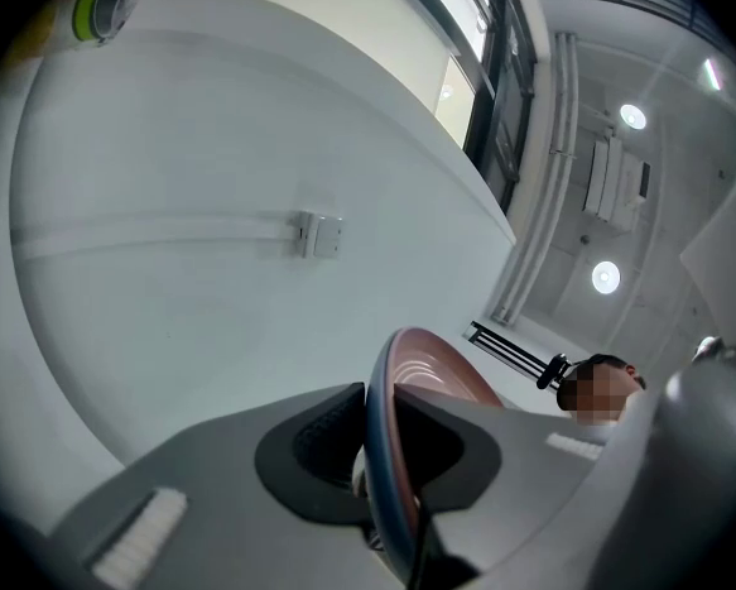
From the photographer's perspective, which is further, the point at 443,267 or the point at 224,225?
the point at 443,267

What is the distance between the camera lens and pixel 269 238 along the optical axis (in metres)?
0.315

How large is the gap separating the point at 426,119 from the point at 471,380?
0.585 m

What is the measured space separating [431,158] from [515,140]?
10.888 ft

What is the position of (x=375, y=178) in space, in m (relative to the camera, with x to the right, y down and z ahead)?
(0.016, -0.273, 0.405)

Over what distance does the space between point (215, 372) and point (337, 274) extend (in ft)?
1.173

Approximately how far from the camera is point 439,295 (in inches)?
40.23

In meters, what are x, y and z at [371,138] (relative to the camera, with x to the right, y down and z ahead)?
(0.006, -0.337, 0.341)

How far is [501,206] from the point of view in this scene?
261.8cm

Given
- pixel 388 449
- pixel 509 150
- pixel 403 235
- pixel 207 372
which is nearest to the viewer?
pixel 388 449

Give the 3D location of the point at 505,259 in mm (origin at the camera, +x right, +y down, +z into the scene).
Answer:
(2136, -549, 2541)

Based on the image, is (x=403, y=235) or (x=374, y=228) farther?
(x=403, y=235)

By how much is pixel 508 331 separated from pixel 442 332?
234.6 centimetres

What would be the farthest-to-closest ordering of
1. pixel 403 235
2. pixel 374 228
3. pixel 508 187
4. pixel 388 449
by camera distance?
pixel 508 187, pixel 403 235, pixel 374 228, pixel 388 449

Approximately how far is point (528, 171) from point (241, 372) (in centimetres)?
414.5

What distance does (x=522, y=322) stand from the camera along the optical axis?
288.6 cm

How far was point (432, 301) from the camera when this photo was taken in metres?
0.980

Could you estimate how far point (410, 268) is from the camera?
689mm

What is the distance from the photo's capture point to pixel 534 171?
2173 millimetres

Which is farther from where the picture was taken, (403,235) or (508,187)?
(508,187)

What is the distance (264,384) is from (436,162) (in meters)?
0.817

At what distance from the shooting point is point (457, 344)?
1.617m

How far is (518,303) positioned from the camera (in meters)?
2.828
